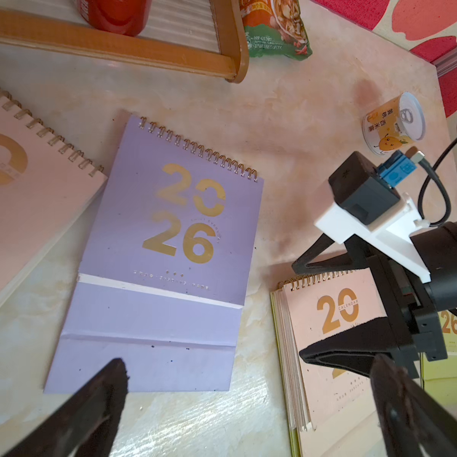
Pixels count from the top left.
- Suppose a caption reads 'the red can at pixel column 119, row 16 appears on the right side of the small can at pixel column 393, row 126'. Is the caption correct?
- no
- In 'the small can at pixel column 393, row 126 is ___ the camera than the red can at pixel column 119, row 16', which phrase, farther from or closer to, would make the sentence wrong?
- closer to
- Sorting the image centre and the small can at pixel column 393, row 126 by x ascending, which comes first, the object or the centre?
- the centre
